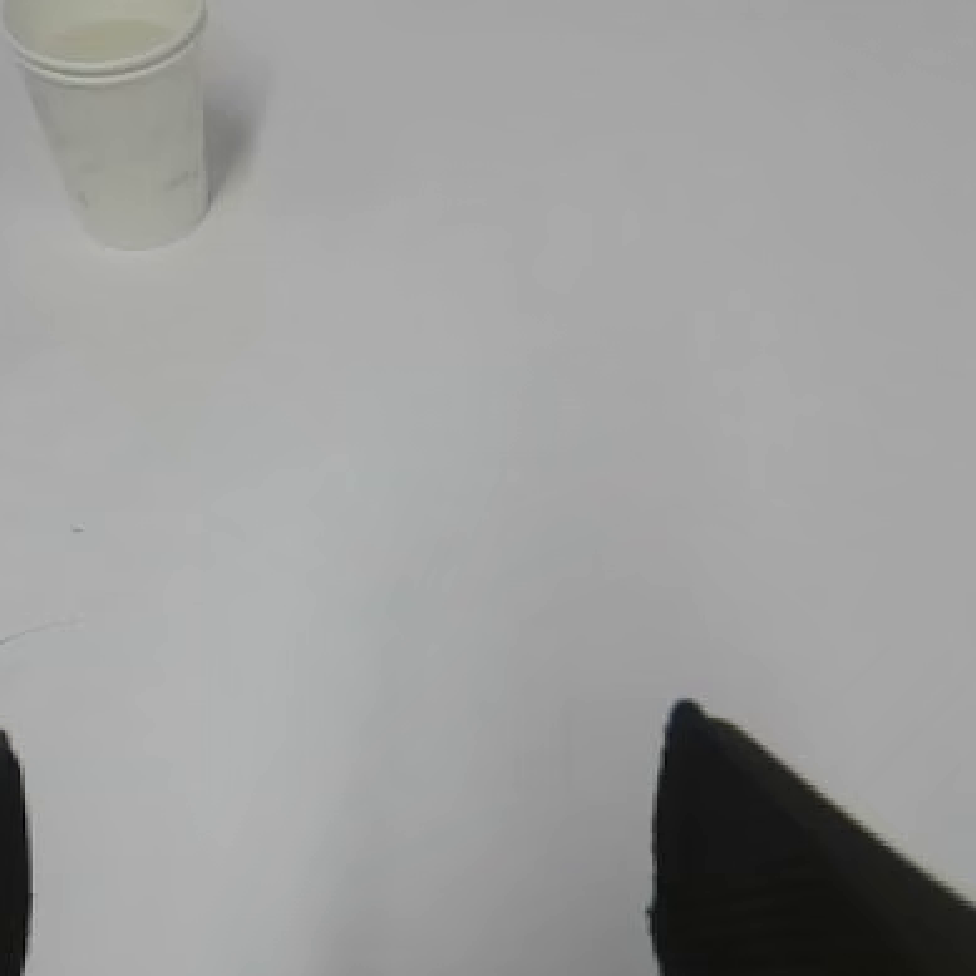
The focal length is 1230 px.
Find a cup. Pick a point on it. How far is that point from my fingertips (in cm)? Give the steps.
Where the fingertips would meet: at (340, 804), depth ≈ 12.1 cm
Cup: at (109, 58), depth ≈ 44.2 cm
Ahead = object depth - fingertip depth = 44.2 - 12.1 = 32.1 cm
Right of the fingertips ≈ -8.6 cm
Down from the fingertips ≈ -20.0 cm
Distance = √(ahead² + right² + down²) = √(32.1² + (-8.6)² + (-20.0)²) = 38.8 cm
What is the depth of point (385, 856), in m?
0.344
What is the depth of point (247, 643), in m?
0.384
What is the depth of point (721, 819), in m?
0.102
